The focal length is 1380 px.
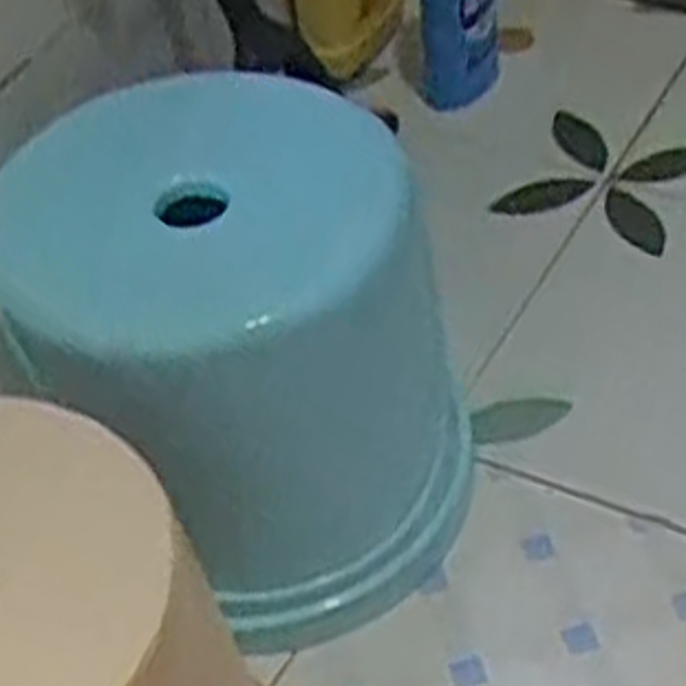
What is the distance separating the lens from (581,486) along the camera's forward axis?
0.87 m

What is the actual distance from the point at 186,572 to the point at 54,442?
0.08 meters

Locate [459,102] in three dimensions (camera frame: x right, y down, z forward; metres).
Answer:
(0.105, -0.213, 1.243)

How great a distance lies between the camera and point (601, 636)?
31.56 inches

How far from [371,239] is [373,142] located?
0.06m

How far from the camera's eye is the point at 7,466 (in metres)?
0.57

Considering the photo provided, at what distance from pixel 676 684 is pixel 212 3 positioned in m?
0.59

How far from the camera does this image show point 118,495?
1.824ft

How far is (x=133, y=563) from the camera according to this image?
1.767ft

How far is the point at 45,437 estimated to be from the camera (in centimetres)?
57.5

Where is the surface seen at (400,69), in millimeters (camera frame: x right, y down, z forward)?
(52, -243, 1255)

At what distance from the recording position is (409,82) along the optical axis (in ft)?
4.12

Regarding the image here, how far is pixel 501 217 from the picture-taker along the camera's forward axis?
3.648 ft

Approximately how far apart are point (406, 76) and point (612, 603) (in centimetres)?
60.0

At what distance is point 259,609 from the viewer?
81.9 cm

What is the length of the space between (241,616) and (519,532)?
184 millimetres

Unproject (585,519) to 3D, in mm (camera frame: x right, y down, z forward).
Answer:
(154, 112, 862)
